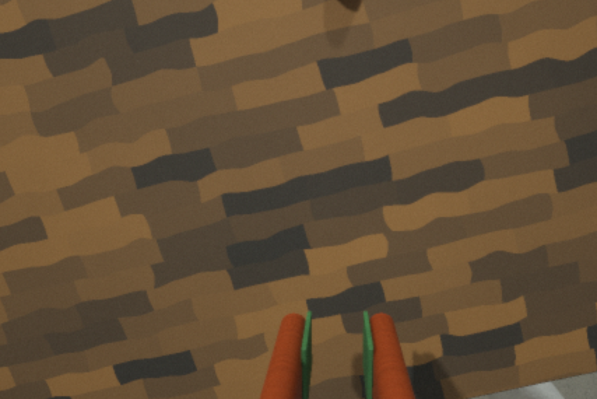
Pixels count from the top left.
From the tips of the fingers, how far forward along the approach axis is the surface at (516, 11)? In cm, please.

4.0 cm

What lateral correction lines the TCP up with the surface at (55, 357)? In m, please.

0.133 m to the left

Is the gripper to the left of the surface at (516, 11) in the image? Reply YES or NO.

YES

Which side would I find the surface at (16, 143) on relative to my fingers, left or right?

left

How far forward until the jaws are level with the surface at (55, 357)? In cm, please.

4.3 cm

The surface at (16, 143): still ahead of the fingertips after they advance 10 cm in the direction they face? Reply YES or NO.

NO

